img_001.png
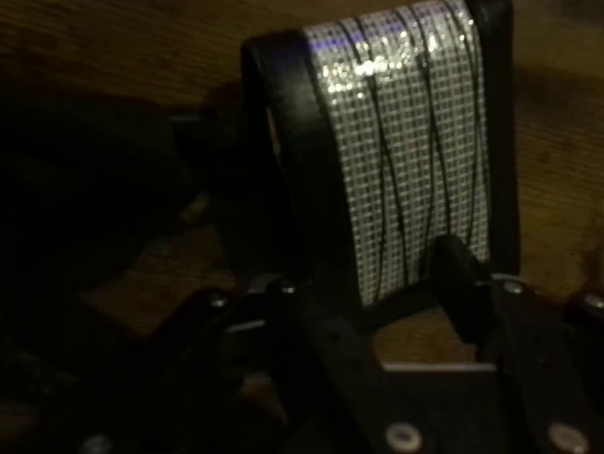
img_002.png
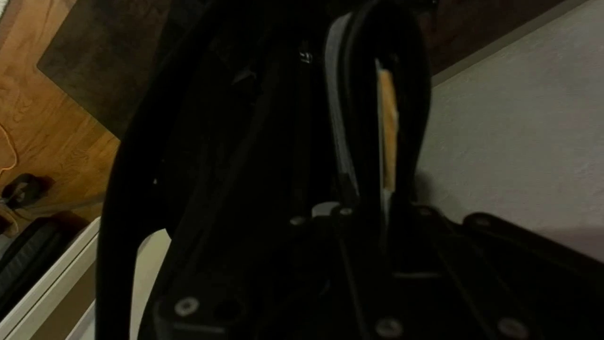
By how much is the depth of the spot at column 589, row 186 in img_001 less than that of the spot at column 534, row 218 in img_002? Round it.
0.05 metres

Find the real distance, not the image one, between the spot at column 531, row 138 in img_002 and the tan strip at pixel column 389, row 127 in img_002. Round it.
about 0.24 metres

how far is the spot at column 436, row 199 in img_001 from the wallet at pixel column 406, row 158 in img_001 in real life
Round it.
about 0.02 metres

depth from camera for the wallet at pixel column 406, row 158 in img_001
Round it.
about 0.15 metres

